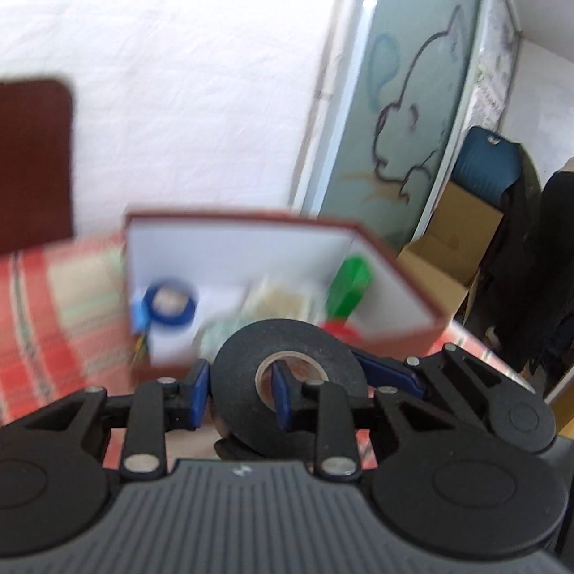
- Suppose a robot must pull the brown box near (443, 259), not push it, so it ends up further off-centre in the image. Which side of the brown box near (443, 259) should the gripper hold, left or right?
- Right.
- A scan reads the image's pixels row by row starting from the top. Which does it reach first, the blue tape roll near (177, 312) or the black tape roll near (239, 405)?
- The blue tape roll.
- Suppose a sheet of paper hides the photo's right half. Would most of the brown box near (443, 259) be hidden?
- Yes.
